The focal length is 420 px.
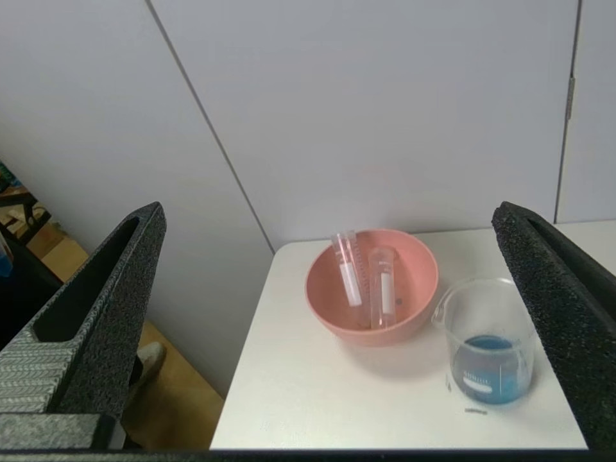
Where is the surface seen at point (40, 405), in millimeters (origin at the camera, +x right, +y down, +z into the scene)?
(-41, 27, 62)

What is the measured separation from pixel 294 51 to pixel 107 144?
303 millimetres

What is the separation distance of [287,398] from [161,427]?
41.95 inches

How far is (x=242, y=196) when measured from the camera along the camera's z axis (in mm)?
602

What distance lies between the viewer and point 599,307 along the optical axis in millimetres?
81

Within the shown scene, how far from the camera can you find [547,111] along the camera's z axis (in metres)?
0.439

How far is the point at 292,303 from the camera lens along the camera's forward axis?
1.905 feet

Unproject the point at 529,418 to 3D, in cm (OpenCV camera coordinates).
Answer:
(20.7, 17.5, 39.0)

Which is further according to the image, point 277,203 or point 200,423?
point 200,423

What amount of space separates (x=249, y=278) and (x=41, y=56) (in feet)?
1.483

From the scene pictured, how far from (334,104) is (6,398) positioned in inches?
17.78

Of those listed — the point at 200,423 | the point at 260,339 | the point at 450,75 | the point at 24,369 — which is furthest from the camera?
the point at 200,423

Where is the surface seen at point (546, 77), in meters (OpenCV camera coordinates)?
(0.237, -0.152, 0.414)

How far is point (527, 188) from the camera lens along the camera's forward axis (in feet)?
1.682

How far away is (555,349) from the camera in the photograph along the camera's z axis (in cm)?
9.4

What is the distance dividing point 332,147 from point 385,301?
0.198m

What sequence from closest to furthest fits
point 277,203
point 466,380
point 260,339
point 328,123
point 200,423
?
point 466,380 < point 328,123 < point 260,339 < point 277,203 < point 200,423

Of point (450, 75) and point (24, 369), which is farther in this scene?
point (450, 75)

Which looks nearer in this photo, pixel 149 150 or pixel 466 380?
pixel 466 380

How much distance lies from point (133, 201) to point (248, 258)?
0.207 metres

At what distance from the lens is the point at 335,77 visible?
0.450 m

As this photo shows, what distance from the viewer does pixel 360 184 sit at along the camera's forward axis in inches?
21.71

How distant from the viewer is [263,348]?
0.542 metres
